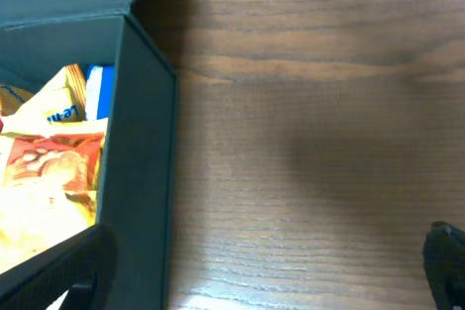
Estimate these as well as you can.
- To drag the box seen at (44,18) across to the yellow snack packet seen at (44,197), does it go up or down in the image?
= down
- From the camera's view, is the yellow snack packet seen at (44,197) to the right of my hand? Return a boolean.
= false
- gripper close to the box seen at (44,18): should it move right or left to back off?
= right
